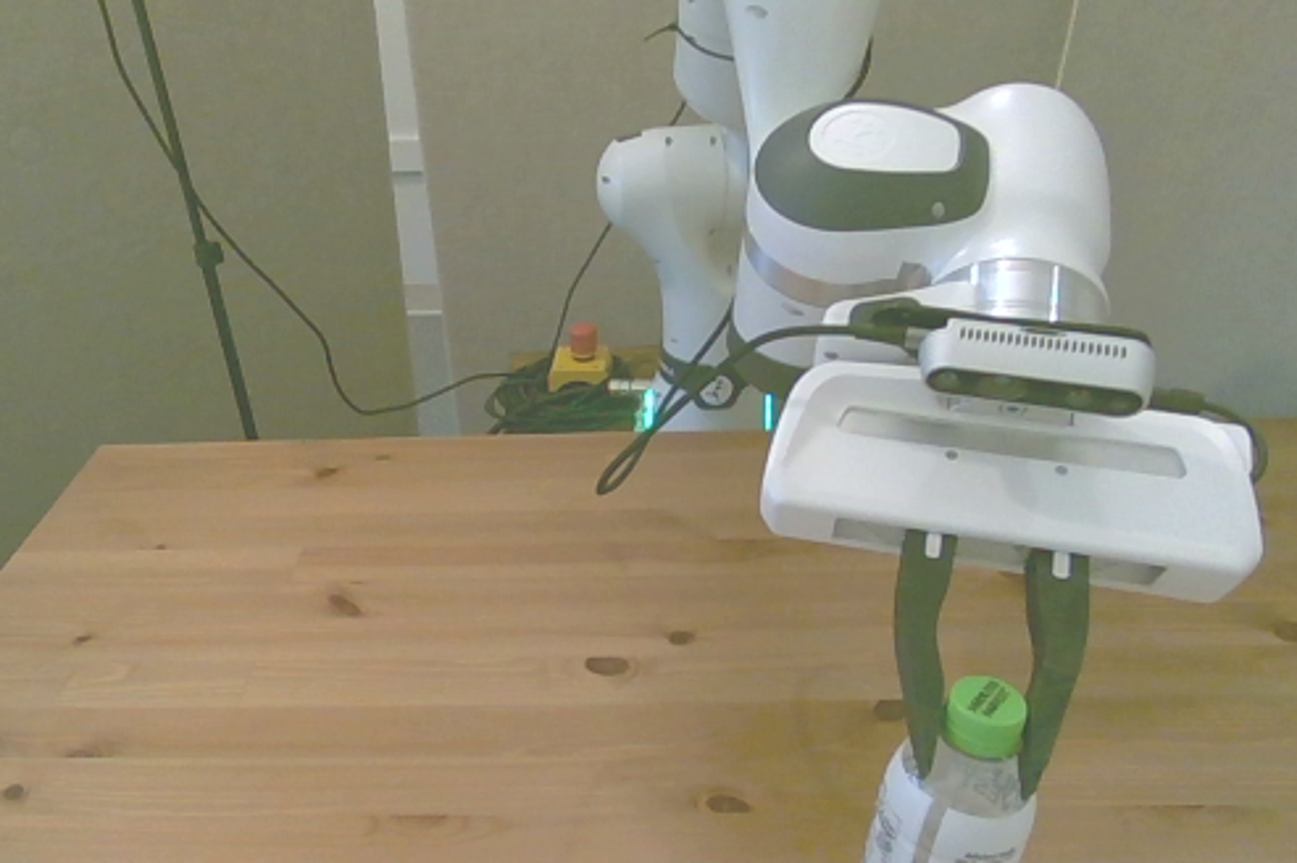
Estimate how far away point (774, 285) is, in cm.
52.0
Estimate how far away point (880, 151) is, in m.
0.473
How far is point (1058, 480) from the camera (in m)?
0.427
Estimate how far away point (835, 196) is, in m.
0.470
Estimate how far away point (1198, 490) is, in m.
0.416
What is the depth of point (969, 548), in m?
0.449
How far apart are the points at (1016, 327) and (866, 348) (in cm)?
6.1
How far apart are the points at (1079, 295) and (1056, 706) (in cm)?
17.9
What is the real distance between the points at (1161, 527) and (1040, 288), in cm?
11.3
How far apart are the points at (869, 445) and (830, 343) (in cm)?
5.1
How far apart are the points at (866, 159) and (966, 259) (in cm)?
6.5
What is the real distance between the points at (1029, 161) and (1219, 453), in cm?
15.9
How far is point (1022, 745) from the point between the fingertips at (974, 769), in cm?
2.0
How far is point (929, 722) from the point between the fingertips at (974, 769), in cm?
2.5
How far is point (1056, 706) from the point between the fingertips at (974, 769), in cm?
3.9
